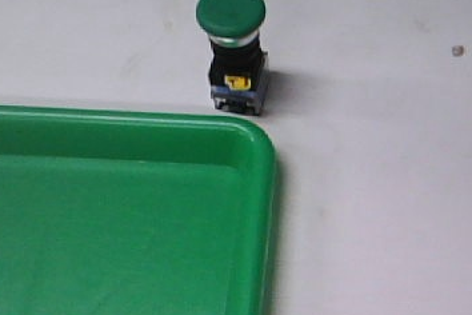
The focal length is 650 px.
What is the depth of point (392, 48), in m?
0.436
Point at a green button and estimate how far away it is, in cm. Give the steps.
Position in the image: (231, 10)
Edge pixels: (196, 11), (264, 11)
Size in pixels = 264 - 196 = 68 px
Real size ≈ 3.6 cm
Distance from the camera = focal length × real size / size in pixels = 650 × 3.6 / 68 = 34.4 cm
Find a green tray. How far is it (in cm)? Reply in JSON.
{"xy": [71, 256], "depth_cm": 36.6}
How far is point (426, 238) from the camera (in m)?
0.368
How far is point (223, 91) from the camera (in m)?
0.393
